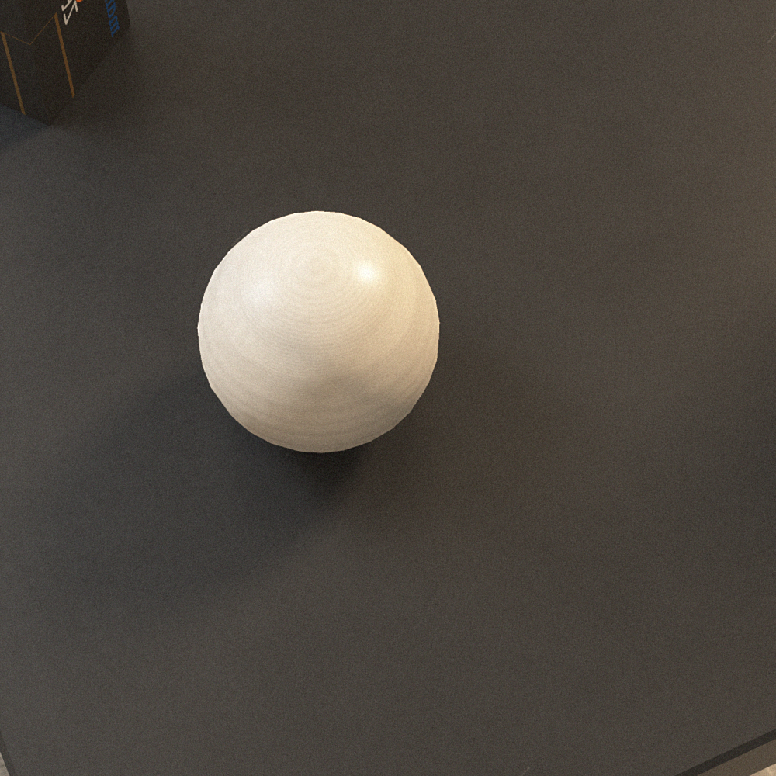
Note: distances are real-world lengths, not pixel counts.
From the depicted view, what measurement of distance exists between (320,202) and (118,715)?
174 millimetres

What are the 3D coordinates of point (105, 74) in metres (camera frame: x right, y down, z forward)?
(-0.091, -0.101, 0.622)

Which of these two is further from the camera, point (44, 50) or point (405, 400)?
point (44, 50)

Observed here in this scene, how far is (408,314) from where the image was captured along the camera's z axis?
1.678ft

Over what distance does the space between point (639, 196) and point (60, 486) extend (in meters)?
0.20

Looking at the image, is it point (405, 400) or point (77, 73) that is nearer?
point (405, 400)

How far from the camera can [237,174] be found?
1.975 feet

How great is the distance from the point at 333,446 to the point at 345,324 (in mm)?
40

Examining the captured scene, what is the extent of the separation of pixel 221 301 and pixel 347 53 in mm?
145

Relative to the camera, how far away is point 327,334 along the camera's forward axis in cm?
50.0

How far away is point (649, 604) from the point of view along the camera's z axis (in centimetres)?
52.9

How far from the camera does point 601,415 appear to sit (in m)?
0.56

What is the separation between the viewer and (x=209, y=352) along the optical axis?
51.8 cm

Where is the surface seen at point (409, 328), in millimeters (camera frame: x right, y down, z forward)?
(6, -16, 511)

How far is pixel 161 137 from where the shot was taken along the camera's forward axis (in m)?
0.61

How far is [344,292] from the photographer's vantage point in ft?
1.65

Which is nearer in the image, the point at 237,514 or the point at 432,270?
the point at 237,514

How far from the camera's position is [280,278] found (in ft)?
1.65

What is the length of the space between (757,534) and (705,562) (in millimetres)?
18

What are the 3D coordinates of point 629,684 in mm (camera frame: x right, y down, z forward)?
(65, 79, 517)
